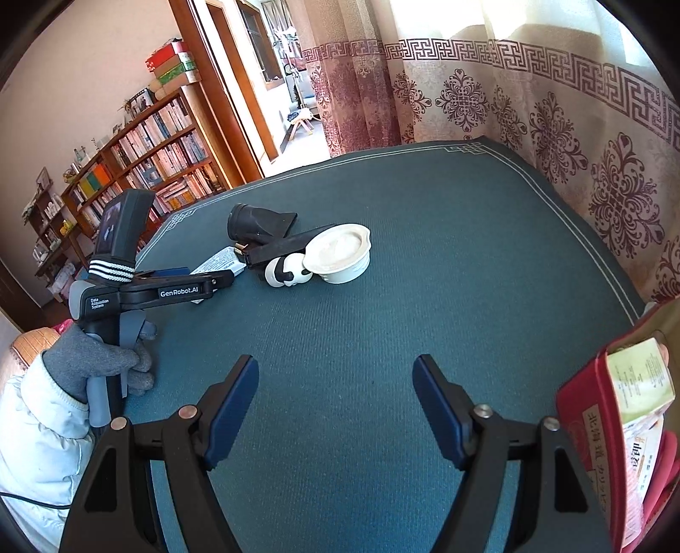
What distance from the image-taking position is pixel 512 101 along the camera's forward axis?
24.1cm

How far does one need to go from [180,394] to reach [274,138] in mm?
3015

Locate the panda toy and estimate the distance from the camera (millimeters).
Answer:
[285, 272], 237 millimeters

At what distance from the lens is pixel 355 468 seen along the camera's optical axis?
0.131m

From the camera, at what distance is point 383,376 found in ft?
0.554

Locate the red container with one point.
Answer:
(595, 426)

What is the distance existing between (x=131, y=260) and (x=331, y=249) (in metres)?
0.180

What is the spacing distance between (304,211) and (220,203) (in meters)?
0.249

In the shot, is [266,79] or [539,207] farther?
[266,79]

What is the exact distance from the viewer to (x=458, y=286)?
199mm

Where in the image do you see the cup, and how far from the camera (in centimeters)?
(344, 255), 22.4 centimeters

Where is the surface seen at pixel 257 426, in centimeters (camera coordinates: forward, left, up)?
(16.4, 5.6, -9.8)

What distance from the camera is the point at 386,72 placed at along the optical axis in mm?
507

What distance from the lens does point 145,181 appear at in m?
1.376

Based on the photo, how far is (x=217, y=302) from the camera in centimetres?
26.5

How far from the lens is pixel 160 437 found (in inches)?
2.39

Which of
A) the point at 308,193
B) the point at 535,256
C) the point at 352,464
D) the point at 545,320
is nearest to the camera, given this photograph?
the point at 352,464

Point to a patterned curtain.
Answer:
(553, 128)

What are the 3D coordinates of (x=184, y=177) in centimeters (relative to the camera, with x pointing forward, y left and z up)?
(141.5, 100.4, 75.2)

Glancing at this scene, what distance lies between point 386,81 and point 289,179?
415mm
